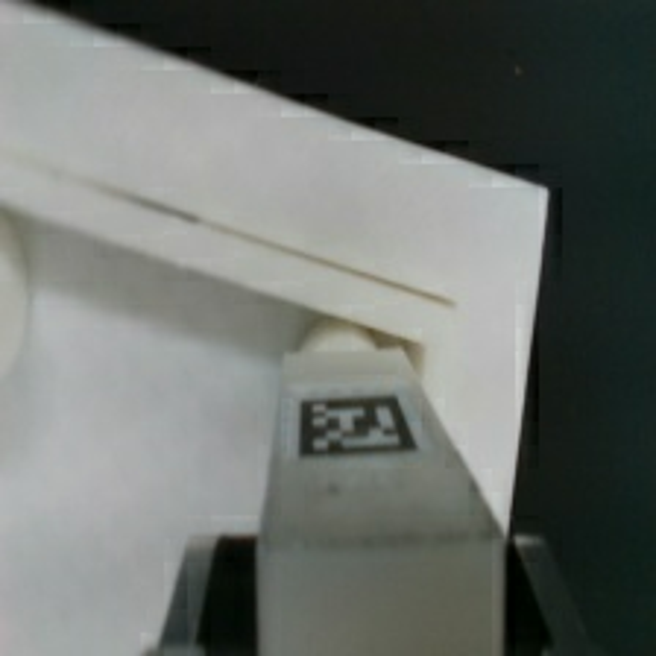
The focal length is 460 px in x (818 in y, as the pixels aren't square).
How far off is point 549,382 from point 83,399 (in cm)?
14.8

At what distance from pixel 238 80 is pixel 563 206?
10.3 cm

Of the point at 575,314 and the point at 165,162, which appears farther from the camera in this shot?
the point at 575,314

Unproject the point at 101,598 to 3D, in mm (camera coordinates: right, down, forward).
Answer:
(-74, 50, 149)

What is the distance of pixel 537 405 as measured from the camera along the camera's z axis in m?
0.151

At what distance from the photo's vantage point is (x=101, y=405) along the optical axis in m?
0.144

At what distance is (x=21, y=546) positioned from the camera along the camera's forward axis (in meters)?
0.147

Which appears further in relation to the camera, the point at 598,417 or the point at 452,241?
the point at 598,417

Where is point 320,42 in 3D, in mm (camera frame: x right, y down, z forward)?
(-4, -48, 140)

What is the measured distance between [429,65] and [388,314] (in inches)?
2.00

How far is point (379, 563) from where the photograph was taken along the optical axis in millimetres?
61

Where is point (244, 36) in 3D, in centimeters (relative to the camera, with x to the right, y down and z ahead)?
(-2.6, -4.8, 13.9)

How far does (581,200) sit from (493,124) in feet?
0.103

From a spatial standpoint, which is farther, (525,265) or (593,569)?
(593,569)

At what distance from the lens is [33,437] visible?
0.474ft

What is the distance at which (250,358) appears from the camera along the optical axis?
5.66 inches

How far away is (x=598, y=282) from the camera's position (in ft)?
0.487

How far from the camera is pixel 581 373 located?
0.495 ft

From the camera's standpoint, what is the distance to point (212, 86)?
0.113 meters

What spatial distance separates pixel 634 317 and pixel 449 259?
0.075 meters
